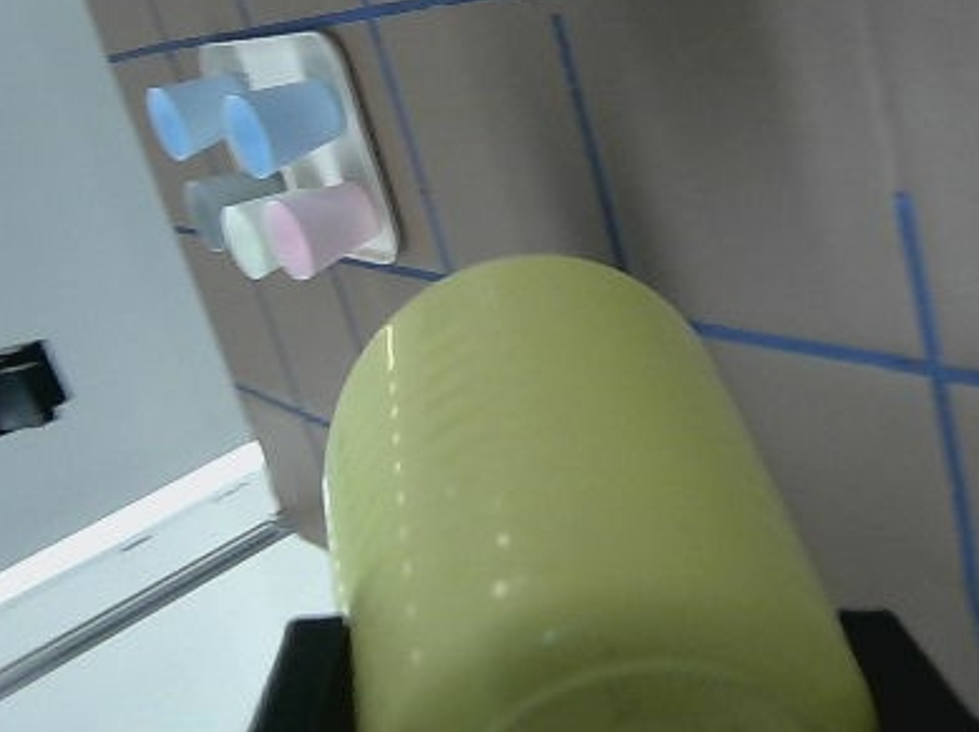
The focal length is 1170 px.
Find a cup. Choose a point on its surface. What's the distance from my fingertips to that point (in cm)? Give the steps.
Where the fingertips would meet: pixel (592, 670), depth ≈ 16.0 cm
Cup: pixel (275, 124), depth ≈ 100.5 cm
Ahead = object depth − fingertip depth = 100.5 − 16.0 = 84.5 cm
Right of the fingertips ≈ -21.0 cm
Down from the fingertips ≈ -16.5 cm
Total distance = √(ahead² + right² + down²) = √(84.5² + (-21.0)² + (-16.5)²) = 88.6 cm
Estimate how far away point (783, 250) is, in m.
0.677
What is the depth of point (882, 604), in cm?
73.1
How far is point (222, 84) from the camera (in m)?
1.181
